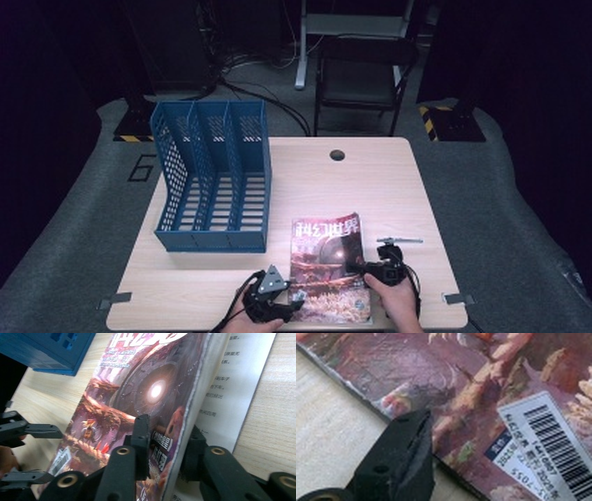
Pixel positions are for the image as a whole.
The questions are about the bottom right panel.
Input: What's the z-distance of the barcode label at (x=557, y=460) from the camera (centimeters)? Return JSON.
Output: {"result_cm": 11.1}
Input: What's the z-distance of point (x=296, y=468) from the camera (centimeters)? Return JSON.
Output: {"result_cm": 11.2}
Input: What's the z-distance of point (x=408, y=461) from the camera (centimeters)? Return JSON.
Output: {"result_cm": 7.6}
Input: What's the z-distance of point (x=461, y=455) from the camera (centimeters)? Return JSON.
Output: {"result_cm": 11.0}
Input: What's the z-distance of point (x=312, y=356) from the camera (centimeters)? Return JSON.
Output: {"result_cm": 12.8}
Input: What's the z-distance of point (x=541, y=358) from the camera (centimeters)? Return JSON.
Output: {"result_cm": 12.7}
